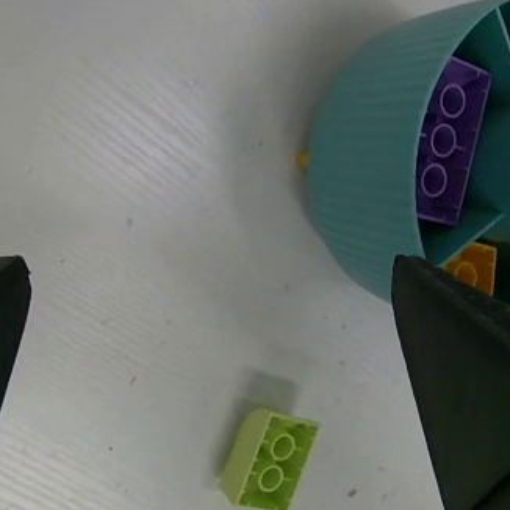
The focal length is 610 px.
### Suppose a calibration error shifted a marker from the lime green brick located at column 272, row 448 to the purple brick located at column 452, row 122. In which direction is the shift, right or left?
Right

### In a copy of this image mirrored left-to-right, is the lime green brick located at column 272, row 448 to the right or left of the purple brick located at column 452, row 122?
Right

